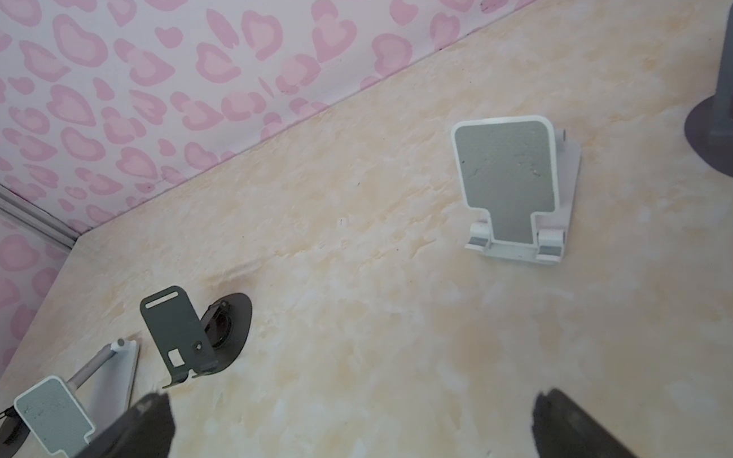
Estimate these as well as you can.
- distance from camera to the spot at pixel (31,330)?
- Maybe 644mm.
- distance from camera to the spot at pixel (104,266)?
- 638mm from the camera.
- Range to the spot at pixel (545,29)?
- It's 415mm away.
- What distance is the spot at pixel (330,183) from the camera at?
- Roughly 457mm from the viewpoint.
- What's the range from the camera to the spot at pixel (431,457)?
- The spot at pixel (431,457) sits about 260mm away.
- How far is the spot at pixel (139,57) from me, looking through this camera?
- That's 523mm.
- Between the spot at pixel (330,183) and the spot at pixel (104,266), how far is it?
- Straight line: 460mm.
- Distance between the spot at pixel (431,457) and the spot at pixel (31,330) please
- Roughly 733mm in a straight line.
